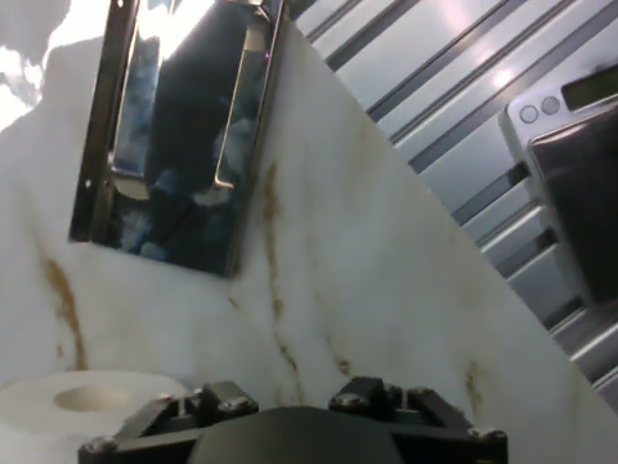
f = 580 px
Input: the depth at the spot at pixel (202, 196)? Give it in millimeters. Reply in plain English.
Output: Around 354 millimetres.
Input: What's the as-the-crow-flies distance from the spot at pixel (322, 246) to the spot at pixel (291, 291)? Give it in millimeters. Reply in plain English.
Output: I'd say 34 millimetres.
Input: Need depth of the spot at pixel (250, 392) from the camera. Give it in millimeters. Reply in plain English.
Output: About 363 millimetres from the camera.
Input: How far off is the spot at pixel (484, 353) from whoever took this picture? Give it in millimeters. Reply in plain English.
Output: It's roughly 345 millimetres from the lens.
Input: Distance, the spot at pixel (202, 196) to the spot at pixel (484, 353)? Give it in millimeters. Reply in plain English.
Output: 193 millimetres or so.
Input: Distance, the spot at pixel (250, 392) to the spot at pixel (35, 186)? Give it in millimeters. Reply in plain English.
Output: 190 millimetres
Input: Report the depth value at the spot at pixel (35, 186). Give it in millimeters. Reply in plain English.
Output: It's roughly 373 millimetres from the lens.
